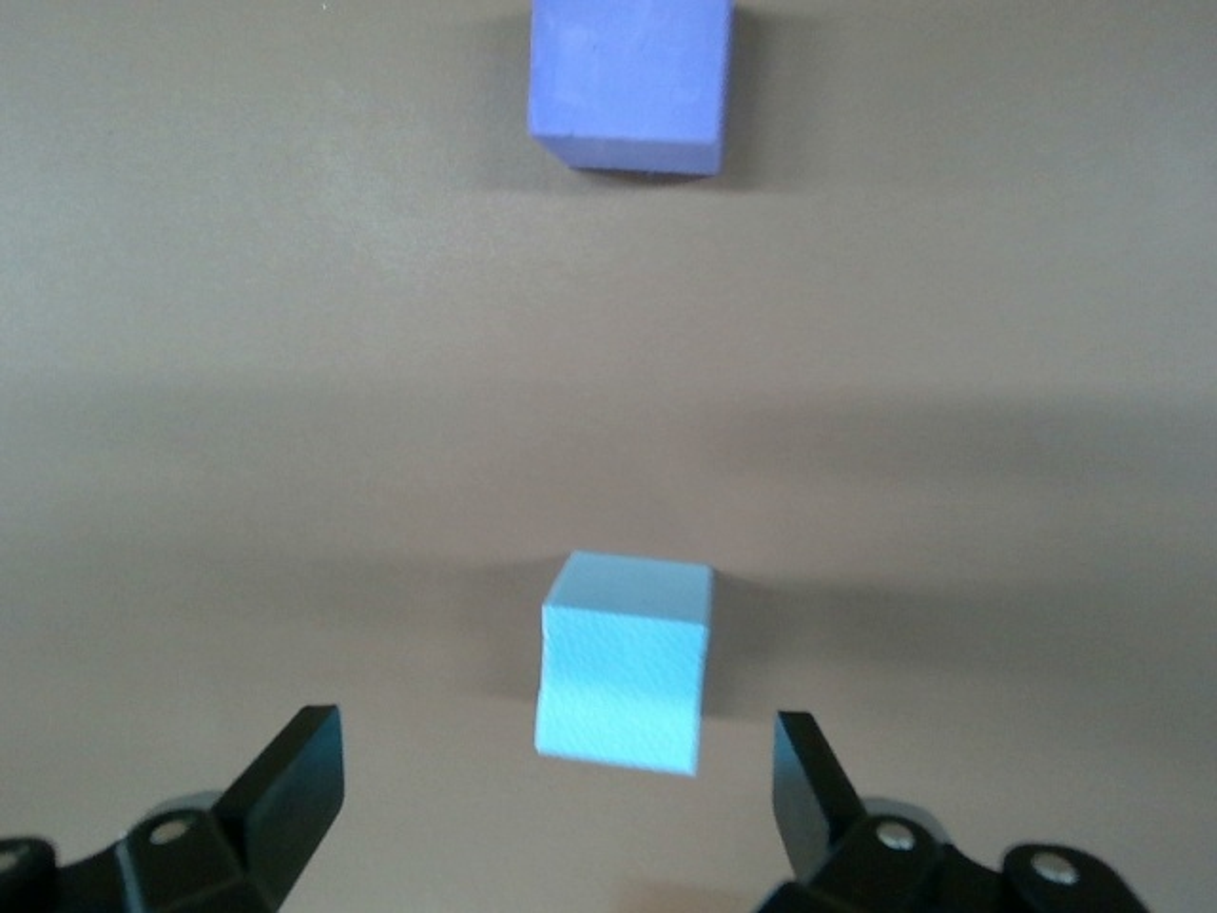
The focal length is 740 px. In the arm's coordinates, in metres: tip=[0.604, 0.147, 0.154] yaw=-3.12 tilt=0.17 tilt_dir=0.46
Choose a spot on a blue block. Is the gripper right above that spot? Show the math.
Blue block: at (628, 94)
Spot straight below the gripper: (639, 529)
Offset right in the image ≈ 0.004 m
Offset up in the image ≈ 0.159 m
Image right, in the arm's axes = (cos(yaw), sin(yaw)) = (cos(-3.12), sin(-3.12)) = (-1.000, -0.022)
Image up, in the arm's axes = (-sin(yaw), cos(yaw)) = (0.022, -1.000)
Move = offset right · image right + offset up · image up = 0.004 · (-1.000, -0.022) + 0.159 · (0.022, -1.000) = (-0.001, -0.159) m
Goal = tip + move = (0.604, 0.147) + (-0.001, -0.159) = (0.603, -0.012) m
Distance to move = √((-0.001)² + (-0.159)²) = 0.159 m
Lined up (within 0.02 m)? 0.159 ≥ 0.02, so no
